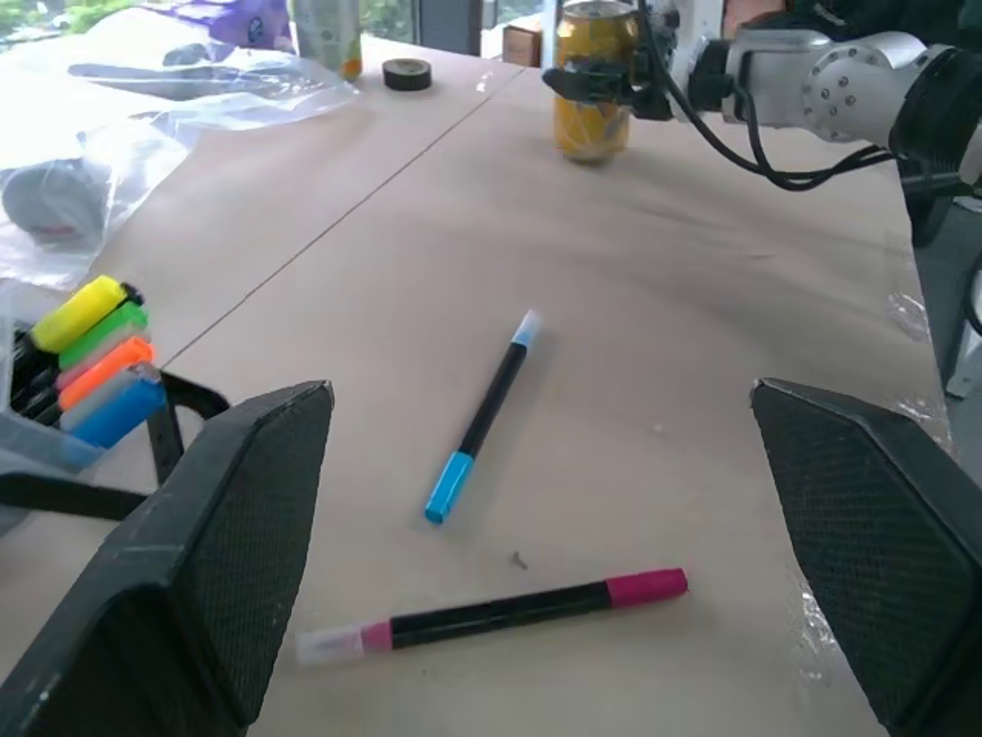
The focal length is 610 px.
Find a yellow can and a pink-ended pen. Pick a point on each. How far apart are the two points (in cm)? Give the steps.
Yellow can: pixel (599, 29), depth ≈ 42.4 cm
Pink-ended pen: pixel (356, 641), depth ≈ 20.4 cm
Offset across the image ≈ 35.4 cm
Depth offset = 42.4 − 20.4 = 22.0 cm
Distance = √(offset across the image² + depth offset²) = √(35.4² + 22.0²) = 41.7 cm
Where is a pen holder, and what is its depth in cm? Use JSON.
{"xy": [32, 449], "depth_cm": 17.2}
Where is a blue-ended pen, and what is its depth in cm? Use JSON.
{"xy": [454, 475], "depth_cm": 25.3}
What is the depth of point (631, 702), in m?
0.20
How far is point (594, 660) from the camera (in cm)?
20.5
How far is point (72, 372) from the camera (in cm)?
19.3
